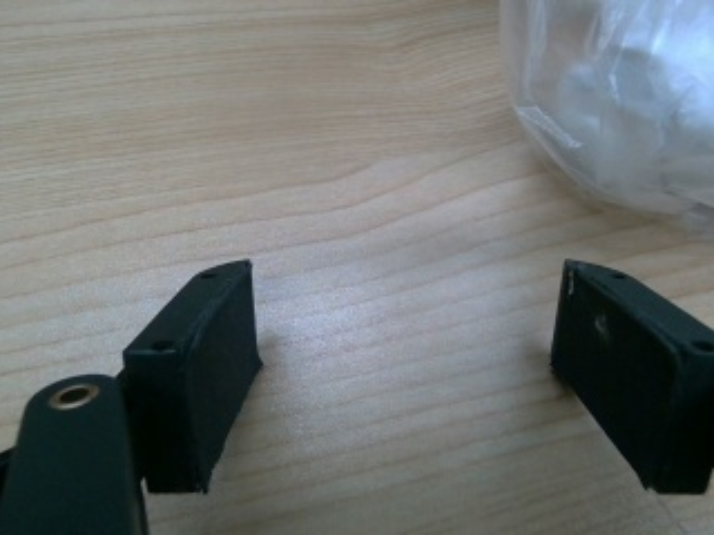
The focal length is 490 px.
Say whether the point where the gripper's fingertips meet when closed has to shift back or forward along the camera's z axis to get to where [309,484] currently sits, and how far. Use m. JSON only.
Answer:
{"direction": "back", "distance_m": 0.020}

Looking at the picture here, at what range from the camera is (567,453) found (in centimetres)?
9.6

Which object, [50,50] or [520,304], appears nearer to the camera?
[520,304]

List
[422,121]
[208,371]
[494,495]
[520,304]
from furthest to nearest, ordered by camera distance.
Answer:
1. [422,121]
2. [520,304]
3. [494,495]
4. [208,371]

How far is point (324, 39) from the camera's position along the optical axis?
161 millimetres

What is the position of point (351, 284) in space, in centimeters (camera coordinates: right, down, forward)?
(-0.1, 0.4, 11.5)

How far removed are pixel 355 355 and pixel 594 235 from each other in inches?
2.69

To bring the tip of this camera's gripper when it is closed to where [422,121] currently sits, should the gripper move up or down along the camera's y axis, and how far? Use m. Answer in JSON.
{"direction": "up", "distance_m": 0.050}

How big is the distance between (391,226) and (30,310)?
0.088m

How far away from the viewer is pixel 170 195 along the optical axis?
0.128 metres

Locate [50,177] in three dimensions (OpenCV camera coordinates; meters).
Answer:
(-0.084, -0.025, 0.131)

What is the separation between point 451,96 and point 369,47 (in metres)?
0.034

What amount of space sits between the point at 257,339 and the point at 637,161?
8.7 centimetres

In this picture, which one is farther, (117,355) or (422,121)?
(422,121)

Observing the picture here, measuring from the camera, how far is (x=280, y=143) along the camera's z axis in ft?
0.451

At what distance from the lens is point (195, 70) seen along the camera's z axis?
153mm

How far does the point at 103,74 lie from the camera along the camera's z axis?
0.498ft

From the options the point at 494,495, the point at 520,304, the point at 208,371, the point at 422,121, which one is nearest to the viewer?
the point at 208,371

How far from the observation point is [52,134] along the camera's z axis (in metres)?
0.139

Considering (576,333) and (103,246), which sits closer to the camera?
(576,333)

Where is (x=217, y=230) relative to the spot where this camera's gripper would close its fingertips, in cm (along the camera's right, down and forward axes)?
(-4.5, -1.7, 0.9)

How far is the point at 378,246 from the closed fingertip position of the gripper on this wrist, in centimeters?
1.5

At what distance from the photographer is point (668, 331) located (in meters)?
0.066

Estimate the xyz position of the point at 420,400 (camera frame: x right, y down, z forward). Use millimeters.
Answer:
(13, 28, 102)

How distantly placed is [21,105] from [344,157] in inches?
3.94

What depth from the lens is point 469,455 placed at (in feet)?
0.315

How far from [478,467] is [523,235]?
0.058 meters
